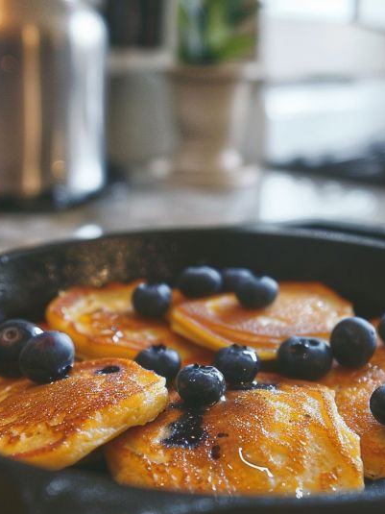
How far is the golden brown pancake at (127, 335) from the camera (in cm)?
42.5
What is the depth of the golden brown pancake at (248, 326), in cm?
42.7
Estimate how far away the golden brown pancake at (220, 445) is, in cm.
34.3
